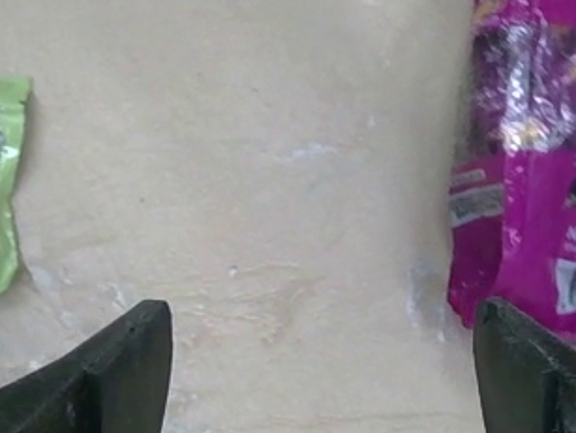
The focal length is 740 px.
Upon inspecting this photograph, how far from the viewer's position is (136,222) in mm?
324

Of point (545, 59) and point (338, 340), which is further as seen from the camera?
point (338, 340)

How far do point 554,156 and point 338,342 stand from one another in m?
0.121

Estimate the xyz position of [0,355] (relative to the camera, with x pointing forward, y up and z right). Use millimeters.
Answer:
(318, -59, -122)

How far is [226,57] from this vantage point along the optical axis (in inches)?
13.08

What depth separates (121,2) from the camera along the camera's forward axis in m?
0.335

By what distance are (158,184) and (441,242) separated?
0.127 metres

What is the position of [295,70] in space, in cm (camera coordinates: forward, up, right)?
(33.2, 6.5, 0.4)

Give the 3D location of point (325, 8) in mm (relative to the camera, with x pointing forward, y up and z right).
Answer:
(335, 94, 17)

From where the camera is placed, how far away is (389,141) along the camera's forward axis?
32.8cm

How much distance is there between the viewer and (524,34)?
0.271m

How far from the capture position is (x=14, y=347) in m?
0.318

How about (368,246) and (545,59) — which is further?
(368,246)

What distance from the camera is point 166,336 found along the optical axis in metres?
0.147

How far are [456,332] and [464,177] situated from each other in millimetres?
71

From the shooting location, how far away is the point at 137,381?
124mm

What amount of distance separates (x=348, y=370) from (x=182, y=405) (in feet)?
0.237

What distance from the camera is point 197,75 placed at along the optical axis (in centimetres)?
33.1

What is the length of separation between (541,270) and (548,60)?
7.8 cm

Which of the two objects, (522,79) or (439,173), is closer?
(522,79)

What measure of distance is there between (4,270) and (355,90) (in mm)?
170
